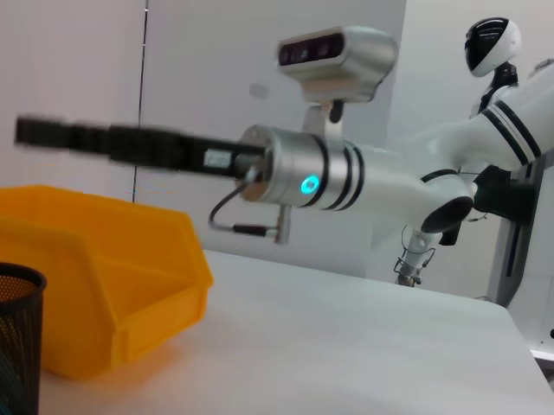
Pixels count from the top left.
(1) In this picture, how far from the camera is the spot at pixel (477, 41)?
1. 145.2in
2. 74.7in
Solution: 2
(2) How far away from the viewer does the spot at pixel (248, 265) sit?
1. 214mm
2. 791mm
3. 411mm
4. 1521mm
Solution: 2
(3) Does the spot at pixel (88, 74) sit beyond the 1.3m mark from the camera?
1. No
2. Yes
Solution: 1
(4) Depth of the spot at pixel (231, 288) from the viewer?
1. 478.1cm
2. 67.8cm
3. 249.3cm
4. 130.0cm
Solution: 2
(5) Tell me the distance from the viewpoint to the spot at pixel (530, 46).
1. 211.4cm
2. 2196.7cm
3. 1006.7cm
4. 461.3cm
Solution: 1
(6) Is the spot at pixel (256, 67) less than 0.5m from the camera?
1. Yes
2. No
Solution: 2
